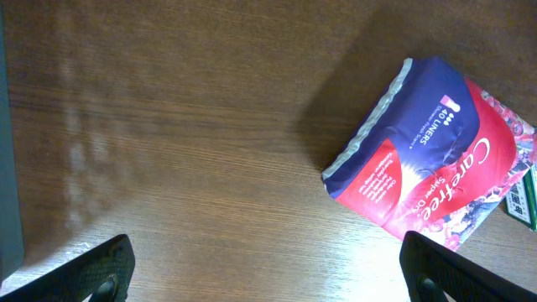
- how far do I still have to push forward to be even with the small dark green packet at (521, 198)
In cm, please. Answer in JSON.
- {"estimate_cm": 13.3}
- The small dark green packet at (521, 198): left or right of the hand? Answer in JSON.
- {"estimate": "right"}
